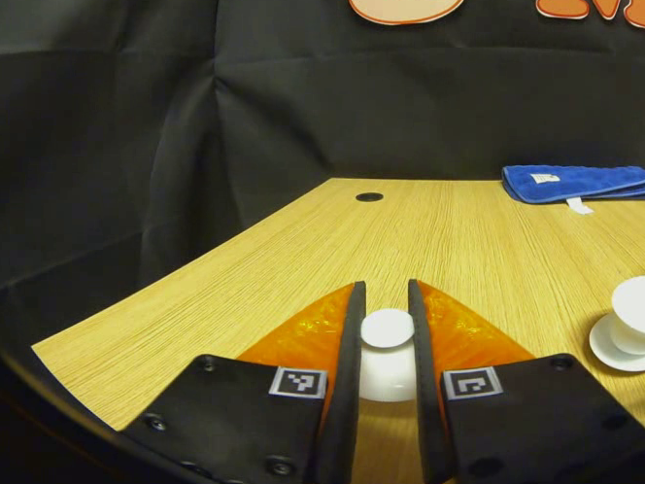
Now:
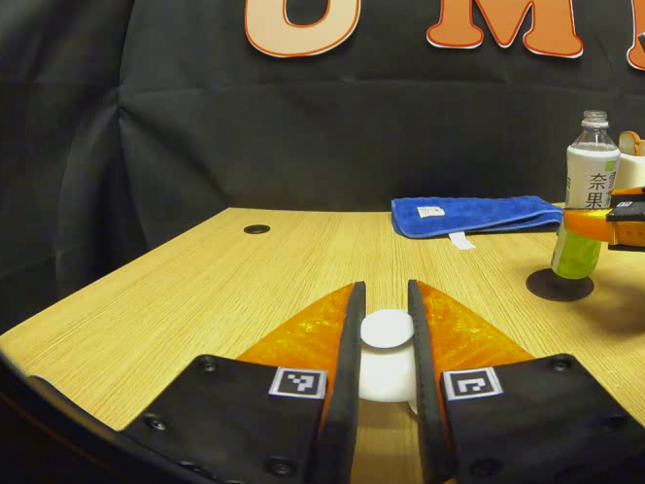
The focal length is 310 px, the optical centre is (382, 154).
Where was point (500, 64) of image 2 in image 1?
[605, 35]
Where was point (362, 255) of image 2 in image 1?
[488, 219]
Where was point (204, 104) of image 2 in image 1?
[309, 73]
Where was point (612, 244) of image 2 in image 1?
moved
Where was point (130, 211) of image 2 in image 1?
[226, 184]
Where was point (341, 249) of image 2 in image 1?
[465, 213]
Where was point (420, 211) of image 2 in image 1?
[534, 177]
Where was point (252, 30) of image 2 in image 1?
[356, 0]
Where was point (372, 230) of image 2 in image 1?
[489, 197]
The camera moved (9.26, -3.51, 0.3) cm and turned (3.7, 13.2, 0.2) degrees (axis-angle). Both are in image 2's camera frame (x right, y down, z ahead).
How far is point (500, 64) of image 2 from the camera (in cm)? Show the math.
Same point in image 1: (605, 35)
Lens distortion: too large to triangulate
Depth by eye ≈ 59.5 cm
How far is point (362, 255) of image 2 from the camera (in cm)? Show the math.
Same point in image 1: (488, 219)
Lens distortion: too large to triangulate
Depth by eye ≈ 47.1 cm
